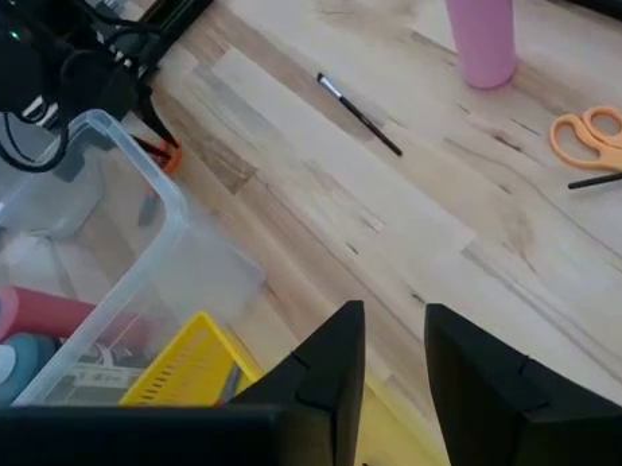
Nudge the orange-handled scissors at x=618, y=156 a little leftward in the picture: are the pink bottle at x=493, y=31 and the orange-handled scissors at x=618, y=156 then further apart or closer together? Closer together
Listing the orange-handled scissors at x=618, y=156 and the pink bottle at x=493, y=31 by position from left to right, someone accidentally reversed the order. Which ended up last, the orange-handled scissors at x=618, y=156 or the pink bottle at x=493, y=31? The pink bottle
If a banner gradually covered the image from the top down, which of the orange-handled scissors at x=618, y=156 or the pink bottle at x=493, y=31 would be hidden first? The pink bottle
